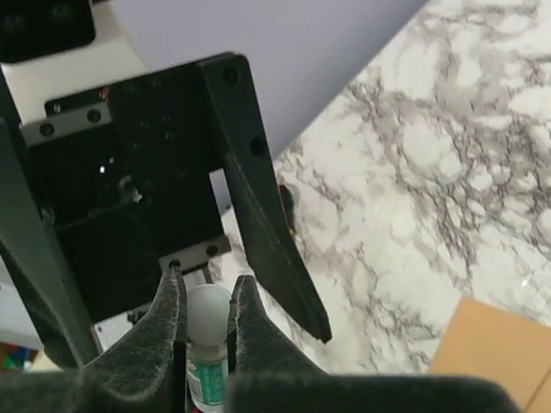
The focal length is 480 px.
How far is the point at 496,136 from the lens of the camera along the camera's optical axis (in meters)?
0.529

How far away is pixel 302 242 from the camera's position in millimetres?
650

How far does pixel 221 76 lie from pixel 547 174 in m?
0.390

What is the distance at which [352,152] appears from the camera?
66.6 cm

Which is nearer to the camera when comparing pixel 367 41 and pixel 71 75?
pixel 71 75

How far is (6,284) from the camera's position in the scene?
46.5 centimetres

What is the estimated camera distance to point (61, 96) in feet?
0.632

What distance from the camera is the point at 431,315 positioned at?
481 mm

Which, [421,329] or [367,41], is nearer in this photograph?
[421,329]

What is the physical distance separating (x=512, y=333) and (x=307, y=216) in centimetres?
30.7

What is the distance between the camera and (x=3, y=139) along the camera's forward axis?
168mm

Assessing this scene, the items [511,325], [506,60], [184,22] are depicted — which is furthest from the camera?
[184,22]

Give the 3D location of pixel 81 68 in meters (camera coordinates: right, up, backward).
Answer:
(-0.080, 0.057, -0.194)

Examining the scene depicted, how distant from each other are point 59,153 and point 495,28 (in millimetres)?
572

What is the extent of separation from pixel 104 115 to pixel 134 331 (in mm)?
130

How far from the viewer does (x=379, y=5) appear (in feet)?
2.417

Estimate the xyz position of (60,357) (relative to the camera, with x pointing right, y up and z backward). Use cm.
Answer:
(-8.9, -6.3, -19.1)

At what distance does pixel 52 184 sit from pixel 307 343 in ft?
1.398

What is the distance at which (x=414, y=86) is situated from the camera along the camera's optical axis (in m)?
0.647

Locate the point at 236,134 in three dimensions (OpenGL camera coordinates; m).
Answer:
(-0.016, 0.030, -0.198)

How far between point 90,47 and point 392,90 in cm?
54.1

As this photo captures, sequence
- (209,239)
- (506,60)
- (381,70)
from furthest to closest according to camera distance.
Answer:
(381,70), (506,60), (209,239)
